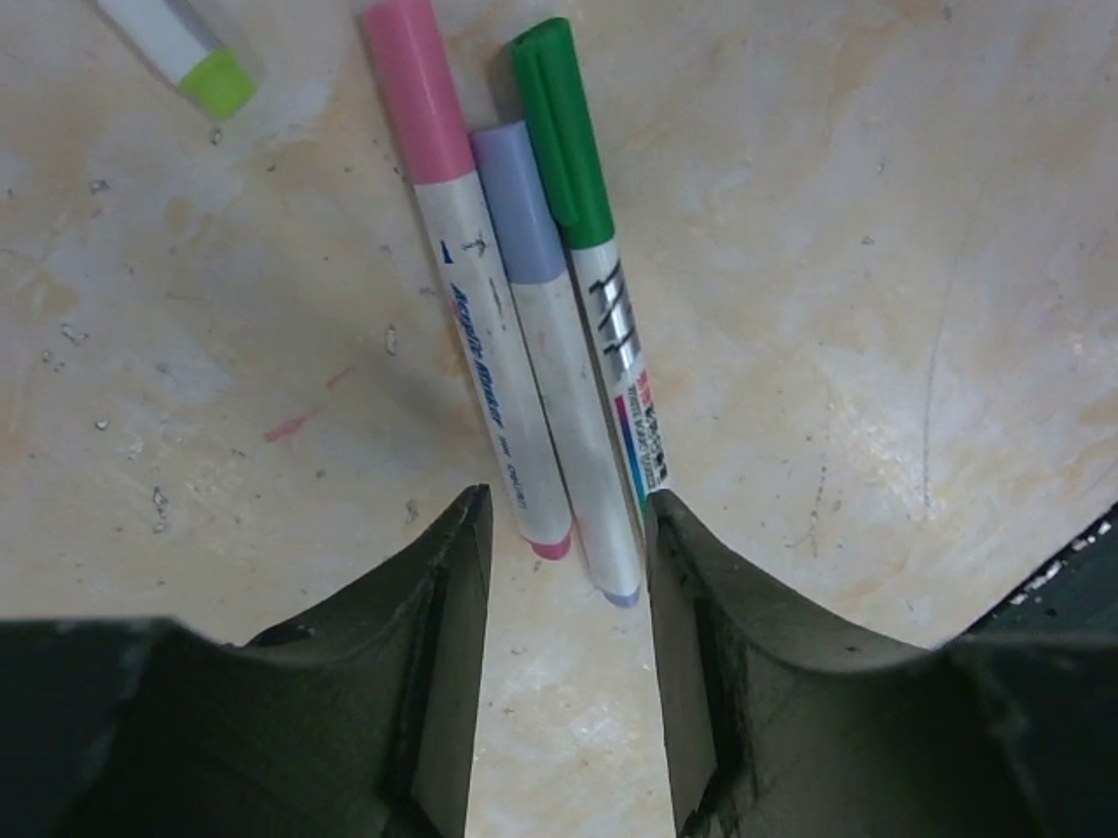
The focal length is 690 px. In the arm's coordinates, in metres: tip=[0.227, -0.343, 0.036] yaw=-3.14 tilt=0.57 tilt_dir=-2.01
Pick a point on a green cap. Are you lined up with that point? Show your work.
Green cap: pixel (545, 61)
Where the gripper would land: (553, 473)
Offset right in the picture ≈ -0.002 m
Offset up in the picture ≈ 0.088 m
Picture right, in the arm's axes = (cos(yaw), sin(yaw)) = (cos(-3.14), sin(-3.14)) = (-1.000, -0.002)
Picture up, in the arm's axes = (-sin(yaw), cos(yaw)) = (0.002, -1.000)
Move = offset right × picture right + offset up × picture up = -0.002 × (-1.000, -0.002) + 0.088 × (0.002, -1.000) = (0.002, -0.088) m
Goal = tip + move = (0.227, -0.343) + (0.002, -0.088) = (0.229, -0.431) m
Distance to move = √(0.002² + (-0.088)²) = 0.088 m
Lined up (within 0.02 m)? 0.088 ≥ 0.02, so no
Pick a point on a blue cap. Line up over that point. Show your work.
Blue cap: pixel (533, 261)
Where the gripper would land: (553, 473)
Offset right in the picture ≈ -0.005 m
Offset up in the picture ≈ 0.052 m
Picture right, in the arm's axes = (cos(yaw), sin(yaw)) = (cos(-3.14), sin(-3.14)) = (-1.000, -0.002)
Picture up, in the arm's axes = (-sin(yaw), cos(yaw)) = (0.002, -1.000)
Move = offset right × picture right + offset up × picture up = -0.005 × (-1.000, -0.002) + 0.052 × (0.002, -1.000) = (0.005, -0.052) m
Goal = tip + move = (0.227, -0.343) + (0.005, -0.052) = (0.232, -0.395) m
Distance to move = √(0.005² + (-0.052)²) = 0.052 m
Lined up before moving (within 0.02 m)? 0.052 ≥ 0.02, so no
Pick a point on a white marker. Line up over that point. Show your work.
White marker: pixel (402, 27)
Where the gripper would land: (553, 473)
Offset right in the picture ≈ -0.027 m
Offset up in the picture ≈ 0.093 m
Picture right, in the arm's axes = (cos(yaw), sin(yaw)) = (cos(-3.14), sin(-3.14)) = (-1.000, -0.002)
Picture up, in the arm's axes = (-sin(yaw), cos(yaw)) = (0.002, -1.000)
Move = offset right × picture right + offset up × picture up = -0.027 × (-1.000, -0.002) + 0.093 × (0.002, -1.000) = (0.027, -0.093) m
Goal = tip + move = (0.227, -0.343) + (0.027, -0.093) = (0.254, -0.436) m
Distance to move = √(0.027² + (-0.093)²) = 0.097 m
Lined up before moving (within 0.02 m)? 0.097 ≥ 0.02, so no
